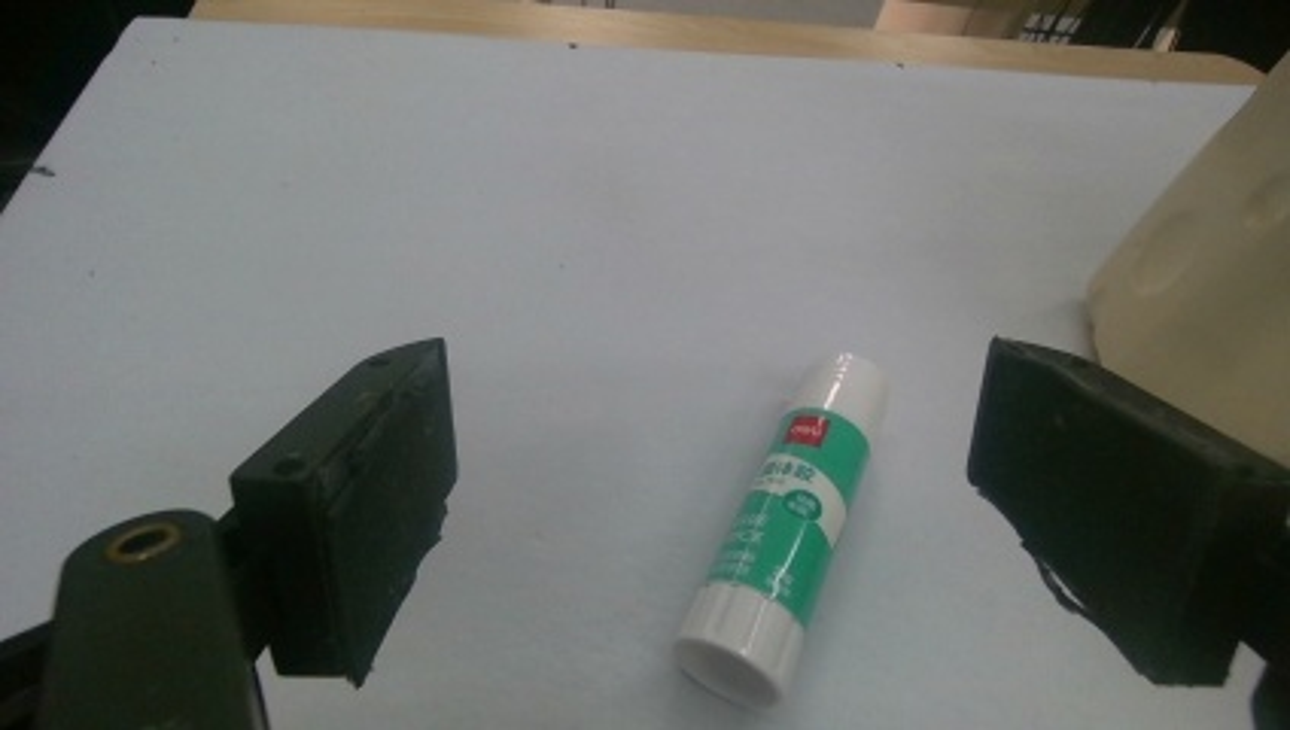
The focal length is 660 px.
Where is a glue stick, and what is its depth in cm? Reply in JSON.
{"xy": [737, 646], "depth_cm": 13.1}
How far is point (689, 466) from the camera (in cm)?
18.6
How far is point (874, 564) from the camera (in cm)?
17.5
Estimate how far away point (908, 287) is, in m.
0.256
